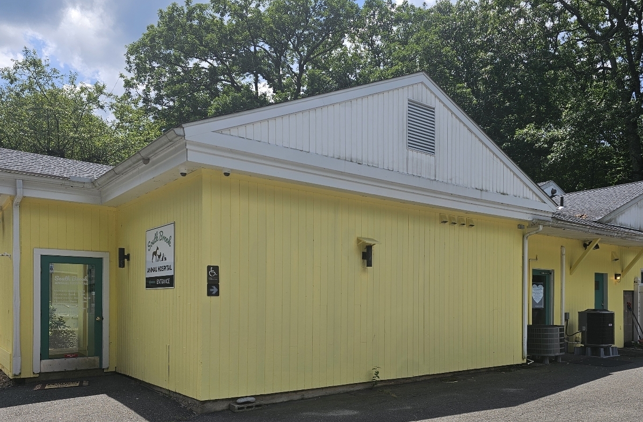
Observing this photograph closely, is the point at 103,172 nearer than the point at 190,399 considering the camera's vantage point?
No

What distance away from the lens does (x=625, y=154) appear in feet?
92.9

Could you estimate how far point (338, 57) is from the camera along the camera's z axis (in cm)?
3334

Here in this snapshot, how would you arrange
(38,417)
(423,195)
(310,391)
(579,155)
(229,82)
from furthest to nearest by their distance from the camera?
(229,82), (579,155), (423,195), (310,391), (38,417)

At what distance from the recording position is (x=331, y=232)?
7.91 metres

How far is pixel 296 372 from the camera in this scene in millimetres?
7329

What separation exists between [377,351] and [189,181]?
381 centimetres

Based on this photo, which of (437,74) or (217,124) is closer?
(217,124)

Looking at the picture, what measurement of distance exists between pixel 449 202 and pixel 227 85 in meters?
26.7

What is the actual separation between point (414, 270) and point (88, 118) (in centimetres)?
2083

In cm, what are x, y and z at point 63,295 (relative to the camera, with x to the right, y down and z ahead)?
(-417, 136, 882)

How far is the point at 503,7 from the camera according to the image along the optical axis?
2841 centimetres

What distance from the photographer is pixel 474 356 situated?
987 cm

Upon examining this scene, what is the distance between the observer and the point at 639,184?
17615 millimetres

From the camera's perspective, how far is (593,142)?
89.6 feet

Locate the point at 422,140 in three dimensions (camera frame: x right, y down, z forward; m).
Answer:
(1.67, -1.18, 9.14)

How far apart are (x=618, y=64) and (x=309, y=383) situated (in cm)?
2887

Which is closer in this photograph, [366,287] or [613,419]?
[613,419]

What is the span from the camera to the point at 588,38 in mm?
29386

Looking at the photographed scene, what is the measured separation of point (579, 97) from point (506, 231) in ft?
58.2

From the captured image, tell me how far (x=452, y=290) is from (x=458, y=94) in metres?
21.2

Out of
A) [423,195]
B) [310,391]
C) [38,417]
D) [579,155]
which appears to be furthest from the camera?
[579,155]

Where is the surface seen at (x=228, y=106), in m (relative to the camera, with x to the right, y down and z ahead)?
(-4.99, -5.56, 29.33)
